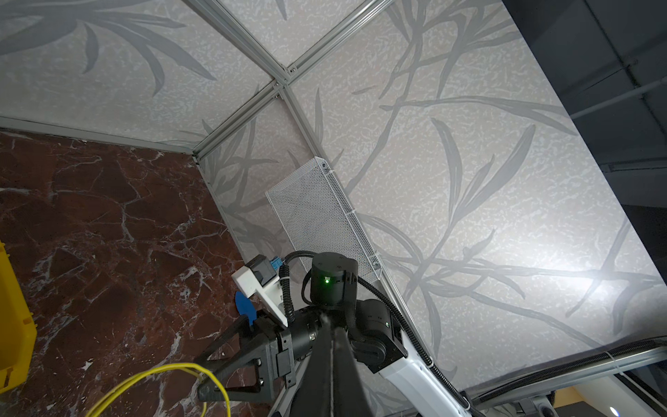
Query: If I'm looking through this camera, how far away is the spot at pixel <149, 237>? [m] No need to be exact.
Result: 0.52 m
Query: In terms of depth, which comes first from the camera: the spot at pixel <406, 392> or the spot at pixel <517, 276>?
Result: the spot at pixel <406, 392>
Query: Q: distance between the spot at pixel <498, 371> and the spot at pixel <440, 51>? [m] No need to be exact.
Result: 0.84 m
Query: Where along the depth axis is the spot at pixel <440, 51>, counting from the camera? [m] No need to be exact.
Result: 0.62 m
Query: From the camera, how far is the spot at pixel <569, 311>? [m] No need to be exact.
Result: 0.60 m
Query: Quick one: depth of the spot at pixel <498, 371>? [m] No need to be exact.
Result: 0.66 m
